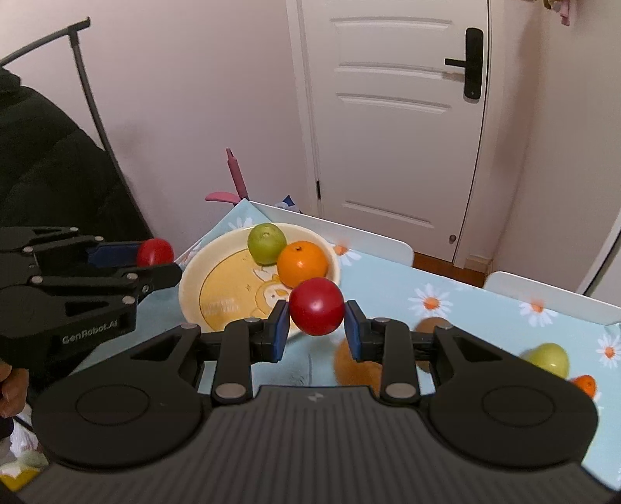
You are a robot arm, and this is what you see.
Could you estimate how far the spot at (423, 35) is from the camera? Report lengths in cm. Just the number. 82.3
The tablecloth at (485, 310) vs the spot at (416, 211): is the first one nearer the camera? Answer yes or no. Yes.
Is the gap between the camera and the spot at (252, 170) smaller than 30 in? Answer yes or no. No.
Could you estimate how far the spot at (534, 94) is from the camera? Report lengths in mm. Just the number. 721
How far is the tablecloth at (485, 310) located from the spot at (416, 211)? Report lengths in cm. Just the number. 107.7
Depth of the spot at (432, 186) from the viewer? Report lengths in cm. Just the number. 119.9
